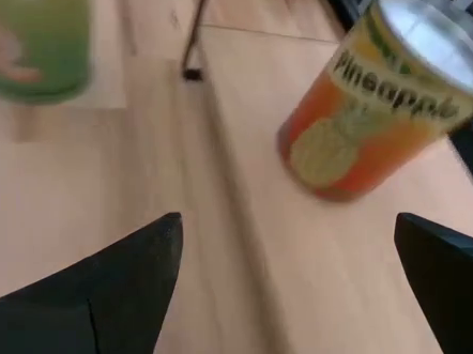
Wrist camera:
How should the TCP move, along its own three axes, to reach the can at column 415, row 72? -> right: 4.8cm / up: 4.3cm / forward: 4.2cm
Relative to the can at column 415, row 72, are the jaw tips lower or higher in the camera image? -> lower
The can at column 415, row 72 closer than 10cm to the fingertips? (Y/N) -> Y
